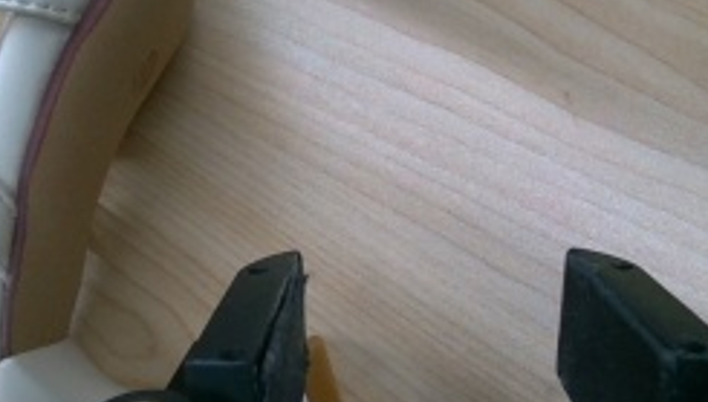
In the comparison between the tiny tan chip at (x=327, y=377) and pixel (x=614, y=270), the closer to the camera is pixel (x=614, y=270).
The camera is separated from pixel (x=327, y=65) by 17 cm.
Looking through the camera, pixel (x=151, y=209) is about 16 cm away.
In this image, the depth of pixel (x=478, y=180) is roughly 15 cm.
